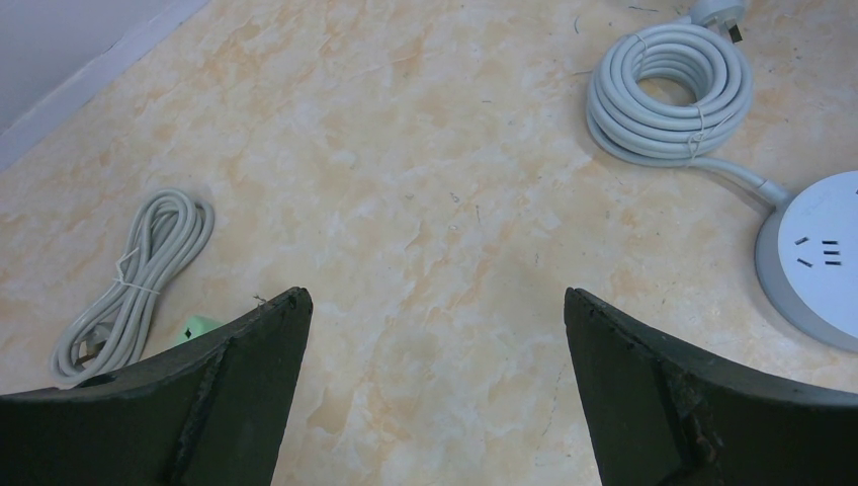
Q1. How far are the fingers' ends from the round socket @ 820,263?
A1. 24.9 centimetres

